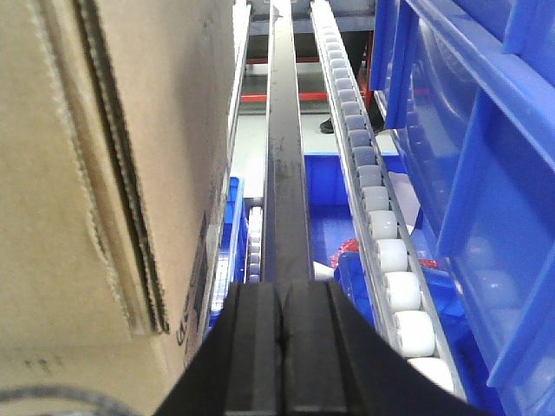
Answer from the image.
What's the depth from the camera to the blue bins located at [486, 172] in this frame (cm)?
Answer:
The blue bins located at [486, 172] sits about 25.5 cm away.
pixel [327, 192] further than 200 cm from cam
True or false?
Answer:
False.
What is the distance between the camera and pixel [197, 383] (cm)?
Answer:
I'd say 7.3 cm.
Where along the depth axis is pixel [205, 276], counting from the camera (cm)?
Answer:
It's about 26.7 cm away.
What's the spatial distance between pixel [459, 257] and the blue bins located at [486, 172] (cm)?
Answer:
It comes to 7.4 cm.
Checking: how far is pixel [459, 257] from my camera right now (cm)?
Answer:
Roughly 30.2 cm.
